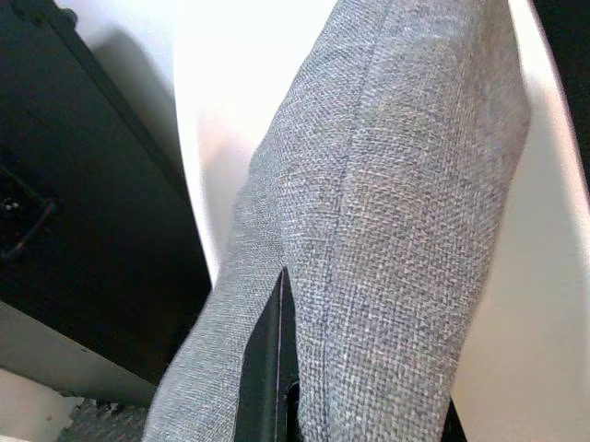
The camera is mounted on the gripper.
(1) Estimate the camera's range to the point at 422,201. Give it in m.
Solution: Depth: 0.074 metres.
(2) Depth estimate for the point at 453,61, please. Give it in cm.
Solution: Estimated at 9.4 centimetres.
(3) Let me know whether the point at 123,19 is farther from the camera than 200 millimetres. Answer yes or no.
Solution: Yes.
